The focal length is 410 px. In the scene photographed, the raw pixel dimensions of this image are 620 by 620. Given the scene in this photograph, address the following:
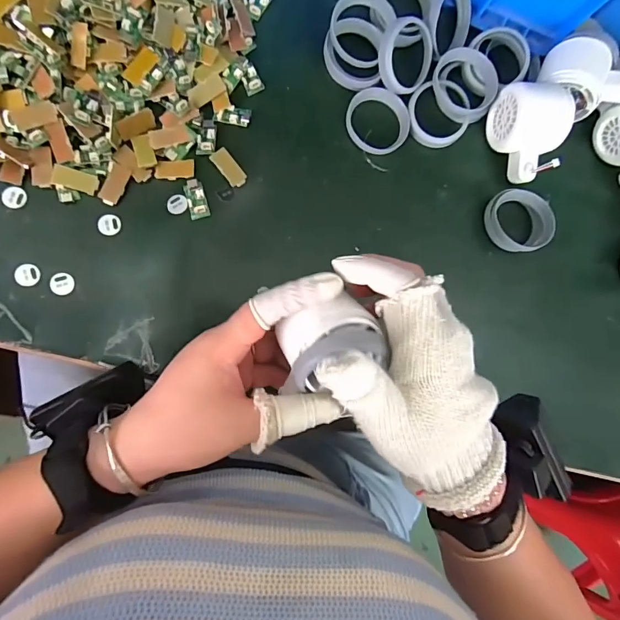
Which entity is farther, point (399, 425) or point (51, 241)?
point (51, 241)

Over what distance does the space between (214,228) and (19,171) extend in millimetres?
151

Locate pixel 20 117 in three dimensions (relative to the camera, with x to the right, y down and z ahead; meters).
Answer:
(-0.217, -0.144, 0.310)

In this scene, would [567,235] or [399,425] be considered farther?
[567,235]

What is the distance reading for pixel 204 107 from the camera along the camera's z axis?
349 mm

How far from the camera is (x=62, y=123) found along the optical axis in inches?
12.37

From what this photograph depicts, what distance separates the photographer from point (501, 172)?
40.7cm

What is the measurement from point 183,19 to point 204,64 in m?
0.042

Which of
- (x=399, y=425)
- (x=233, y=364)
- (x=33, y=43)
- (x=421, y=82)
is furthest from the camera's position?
(x=421, y=82)

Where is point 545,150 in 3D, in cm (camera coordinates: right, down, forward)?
(21.7, -14.6, 38.0)

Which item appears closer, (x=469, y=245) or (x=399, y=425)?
(x=399, y=425)

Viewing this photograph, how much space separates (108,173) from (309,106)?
0.591 ft

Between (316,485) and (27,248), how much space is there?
0.292m

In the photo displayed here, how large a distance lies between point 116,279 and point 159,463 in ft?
0.517

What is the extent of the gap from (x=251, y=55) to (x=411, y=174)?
17.8 centimetres

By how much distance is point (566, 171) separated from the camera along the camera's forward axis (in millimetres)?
423

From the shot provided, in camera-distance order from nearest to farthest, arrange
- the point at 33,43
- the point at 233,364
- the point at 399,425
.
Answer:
1. the point at 399,425
2. the point at 233,364
3. the point at 33,43

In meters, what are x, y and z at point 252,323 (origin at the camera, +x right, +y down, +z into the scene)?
(-0.033, 0.008, 0.235)

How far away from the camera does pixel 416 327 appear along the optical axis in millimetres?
221

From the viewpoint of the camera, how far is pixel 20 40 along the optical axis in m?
0.310

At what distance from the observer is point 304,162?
1.193 feet

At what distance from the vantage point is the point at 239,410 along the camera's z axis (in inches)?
9.35

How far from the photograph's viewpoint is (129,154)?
13.10 inches
